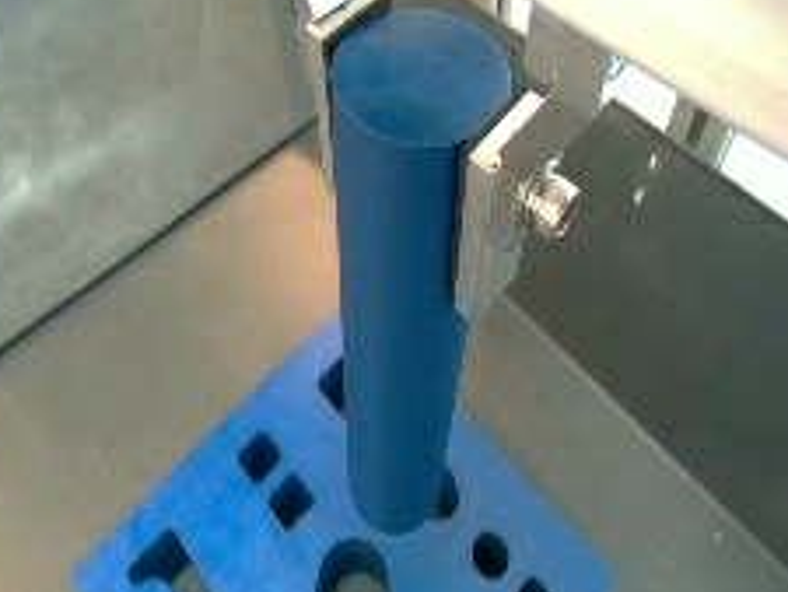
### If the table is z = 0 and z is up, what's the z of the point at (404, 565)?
2.0 inches

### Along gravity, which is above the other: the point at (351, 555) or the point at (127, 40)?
the point at (127, 40)

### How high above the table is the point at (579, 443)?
0.0 inches

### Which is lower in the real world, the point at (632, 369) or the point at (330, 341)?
the point at (632, 369)

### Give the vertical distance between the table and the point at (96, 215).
1.2 inches

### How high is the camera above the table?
14.7 inches

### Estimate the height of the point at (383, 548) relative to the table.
2.0 inches

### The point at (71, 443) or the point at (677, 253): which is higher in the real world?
the point at (677, 253)

